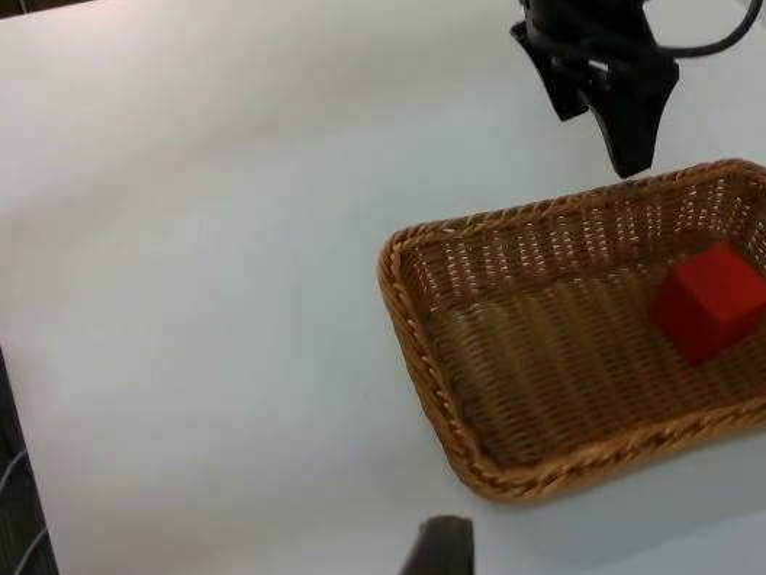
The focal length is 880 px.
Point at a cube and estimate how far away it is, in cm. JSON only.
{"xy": [713, 301], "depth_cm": 54.7}
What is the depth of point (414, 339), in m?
0.512
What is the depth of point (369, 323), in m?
0.594
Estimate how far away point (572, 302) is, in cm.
60.4
